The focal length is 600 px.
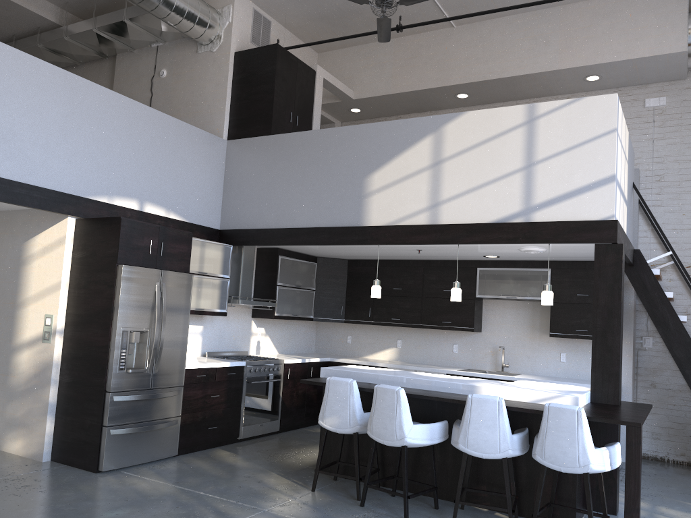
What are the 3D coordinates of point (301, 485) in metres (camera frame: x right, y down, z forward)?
(-0.37, 1.84, 5.05)

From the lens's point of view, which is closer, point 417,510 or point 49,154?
point 417,510

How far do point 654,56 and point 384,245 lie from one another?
3731 mm

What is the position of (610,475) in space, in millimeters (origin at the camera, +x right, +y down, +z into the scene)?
(2137, 1676, 4828)

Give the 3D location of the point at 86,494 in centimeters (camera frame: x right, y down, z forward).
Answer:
(-193, 169, 445)

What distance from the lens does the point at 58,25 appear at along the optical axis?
8.21 m

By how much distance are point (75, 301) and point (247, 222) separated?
222 cm

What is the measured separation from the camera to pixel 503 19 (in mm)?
7686

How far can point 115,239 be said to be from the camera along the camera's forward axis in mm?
5213

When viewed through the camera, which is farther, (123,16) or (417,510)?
(123,16)

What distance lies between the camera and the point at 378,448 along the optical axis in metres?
5.24

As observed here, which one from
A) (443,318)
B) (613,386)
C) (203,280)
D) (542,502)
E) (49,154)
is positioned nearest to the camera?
(542,502)

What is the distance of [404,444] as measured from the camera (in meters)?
4.41

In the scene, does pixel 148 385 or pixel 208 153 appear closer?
pixel 148 385

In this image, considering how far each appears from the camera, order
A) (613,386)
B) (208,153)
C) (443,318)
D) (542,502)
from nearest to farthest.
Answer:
(542,502) → (613,386) → (208,153) → (443,318)

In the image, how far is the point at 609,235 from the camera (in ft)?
16.4

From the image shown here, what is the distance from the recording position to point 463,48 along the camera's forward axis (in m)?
7.92

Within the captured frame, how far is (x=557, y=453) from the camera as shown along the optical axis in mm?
4000

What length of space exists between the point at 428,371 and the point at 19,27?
24.0 ft

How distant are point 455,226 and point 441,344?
2.81 meters

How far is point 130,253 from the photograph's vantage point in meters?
5.29

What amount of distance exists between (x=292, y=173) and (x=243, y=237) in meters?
0.95

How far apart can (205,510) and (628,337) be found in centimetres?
516
